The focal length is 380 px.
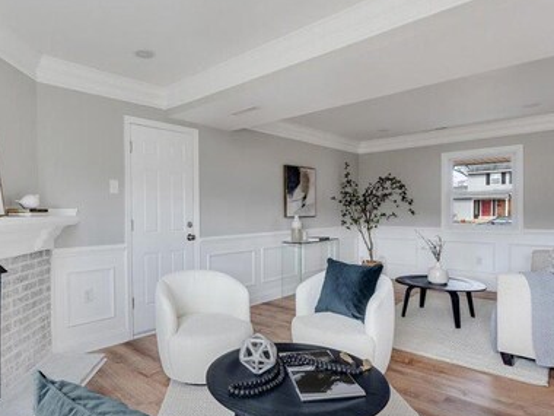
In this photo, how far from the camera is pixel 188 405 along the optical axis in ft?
7.54

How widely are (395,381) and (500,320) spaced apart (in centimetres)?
99

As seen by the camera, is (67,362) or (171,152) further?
(171,152)

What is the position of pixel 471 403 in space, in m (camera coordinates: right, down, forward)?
(1.17, 1.20, 2.52)

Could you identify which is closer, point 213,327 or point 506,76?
point 213,327

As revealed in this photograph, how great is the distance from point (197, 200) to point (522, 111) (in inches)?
157

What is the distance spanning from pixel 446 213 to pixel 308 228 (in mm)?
2166

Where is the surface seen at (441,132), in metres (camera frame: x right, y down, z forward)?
(2.39, -1.13, 6.07)

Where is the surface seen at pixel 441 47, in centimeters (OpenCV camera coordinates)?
(96, -97, 245)

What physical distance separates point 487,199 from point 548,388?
148 inches

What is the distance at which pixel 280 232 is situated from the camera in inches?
205

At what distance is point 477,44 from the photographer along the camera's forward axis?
2.45 metres

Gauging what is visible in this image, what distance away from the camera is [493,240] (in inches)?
228

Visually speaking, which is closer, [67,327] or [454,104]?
[67,327]

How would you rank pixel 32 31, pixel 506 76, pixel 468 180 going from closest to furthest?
pixel 32 31, pixel 506 76, pixel 468 180

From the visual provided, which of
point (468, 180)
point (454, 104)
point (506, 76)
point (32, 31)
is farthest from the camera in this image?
point (468, 180)

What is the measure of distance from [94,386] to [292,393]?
162 cm

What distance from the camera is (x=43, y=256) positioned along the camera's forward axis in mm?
2728

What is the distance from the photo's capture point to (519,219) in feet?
18.5

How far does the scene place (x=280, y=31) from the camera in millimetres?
2616

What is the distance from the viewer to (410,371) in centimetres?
294

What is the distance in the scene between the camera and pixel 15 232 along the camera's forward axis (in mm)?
2107

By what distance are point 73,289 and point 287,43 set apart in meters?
2.57
